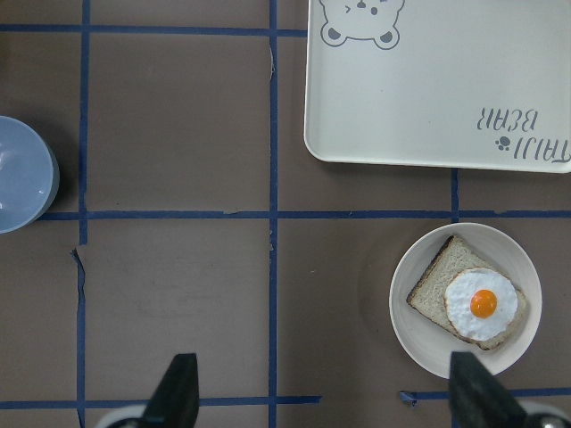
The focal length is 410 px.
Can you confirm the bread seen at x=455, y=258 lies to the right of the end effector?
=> Yes
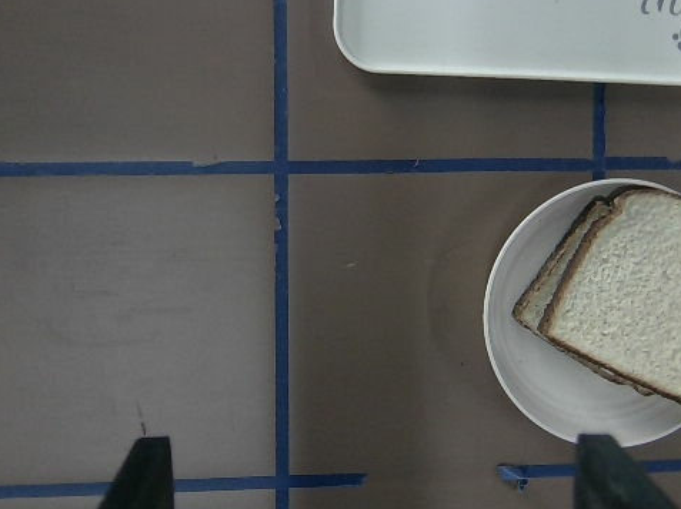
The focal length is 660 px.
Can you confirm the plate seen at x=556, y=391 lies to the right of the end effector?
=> Yes
